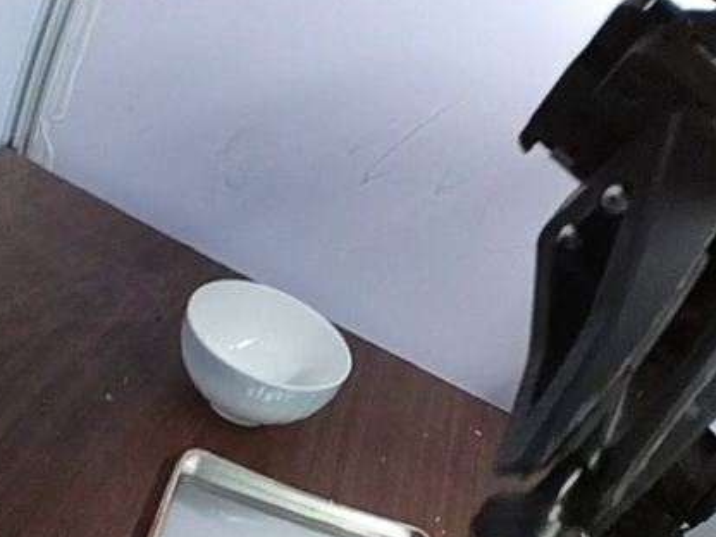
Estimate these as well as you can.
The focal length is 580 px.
<question>distance from camera to the surface at (243, 512)? A rough figure will do. Say it as you would aloud.</question>
<answer>thirty-two centimetres</answer>
<question>distance from camera to the surface at (338, 271)? A rough figure will do. Say it as you would aloud.</question>
<answer>sixty-four centimetres</answer>
<question>distance from camera to the surface at (6, 6)? A rough figure will do. Say it as you would aloud.</question>
<answer>fifty centimetres</answer>
